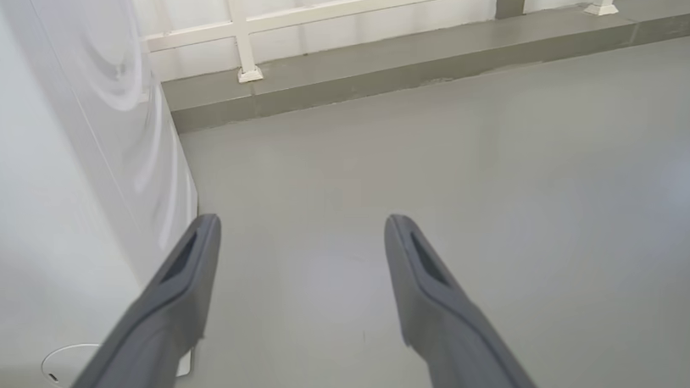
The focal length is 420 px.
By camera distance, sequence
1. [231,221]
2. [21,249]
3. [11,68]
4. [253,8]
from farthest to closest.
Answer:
[253,8]
[231,221]
[21,249]
[11,68]

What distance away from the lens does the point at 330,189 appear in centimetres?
84.0

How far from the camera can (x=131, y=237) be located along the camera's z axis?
1.327 feet

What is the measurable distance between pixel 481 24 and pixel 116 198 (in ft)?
4.109

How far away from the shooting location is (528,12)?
1.331m

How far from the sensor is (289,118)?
1.096 meters

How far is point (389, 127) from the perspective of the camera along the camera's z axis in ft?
3.341

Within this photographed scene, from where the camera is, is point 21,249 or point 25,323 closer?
point 21,249

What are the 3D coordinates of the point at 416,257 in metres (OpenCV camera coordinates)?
(0.015, 0.013, 0.092)

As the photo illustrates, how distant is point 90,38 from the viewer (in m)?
0.376

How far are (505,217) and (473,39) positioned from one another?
26.92 inches

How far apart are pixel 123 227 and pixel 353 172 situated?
55.1cm

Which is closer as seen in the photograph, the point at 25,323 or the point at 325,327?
the point at 25,323

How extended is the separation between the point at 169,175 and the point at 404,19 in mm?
929

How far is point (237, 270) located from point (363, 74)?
0.659 metres

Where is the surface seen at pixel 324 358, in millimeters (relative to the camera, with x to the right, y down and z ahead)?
(-29, 213, 561)

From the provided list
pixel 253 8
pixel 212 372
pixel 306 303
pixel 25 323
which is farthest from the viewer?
pixel 253 8

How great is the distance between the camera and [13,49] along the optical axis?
25.1cm

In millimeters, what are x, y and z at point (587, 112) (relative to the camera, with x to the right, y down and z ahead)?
(541, -186, 1001)

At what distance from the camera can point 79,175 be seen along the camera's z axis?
32.0 centimetres

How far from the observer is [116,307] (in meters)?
0.416

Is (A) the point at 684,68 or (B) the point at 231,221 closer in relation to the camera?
(B) the point at 231,221

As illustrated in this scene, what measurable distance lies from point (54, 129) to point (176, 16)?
835mm
